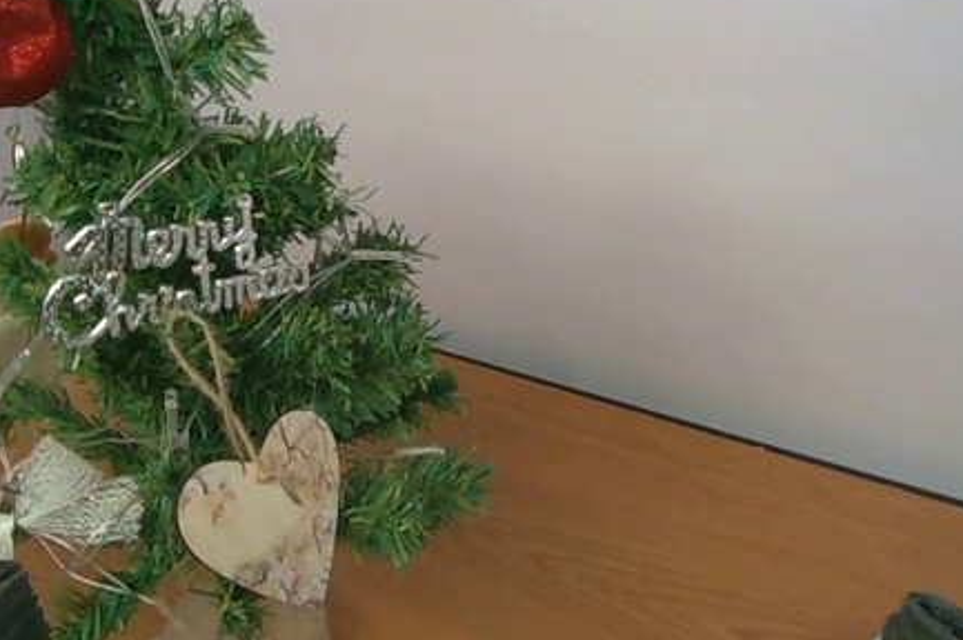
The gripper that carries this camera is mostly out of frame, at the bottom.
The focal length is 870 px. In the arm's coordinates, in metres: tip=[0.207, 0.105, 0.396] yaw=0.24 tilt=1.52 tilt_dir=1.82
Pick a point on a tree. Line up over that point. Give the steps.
Tree: pixel (348, 350)
Going straight down, the gripper lands: below the image
Offset right in the image: about -0.052 m
Offset up in the image: about 0.240 m
Image right, in the arm's axes = (cos(yaw), sin(yaw)) = (cos(0.24), sin(0.24)) = (0.971, 0.238)
Image up, in the arm's axes = (-sin(yaw), cos(yaw)) = (-0.238, 0.971)
Move = offset right * image right + offset up * image up = -0.052 * (0.971, 0.238) + 0.240 * (-0.238, 0.971) = (-0.108, 0.221) m
Goal = tip + move = (0.207, 0.105) + (-0.108, 0.221) = (0.099, 0.326) m
Length of the move = sqrt((-0.108)^2 + 0.221^2) = 0.246 m
Lined up to begin with (within 0.02 m)? 0.246 >= 0.02, so no
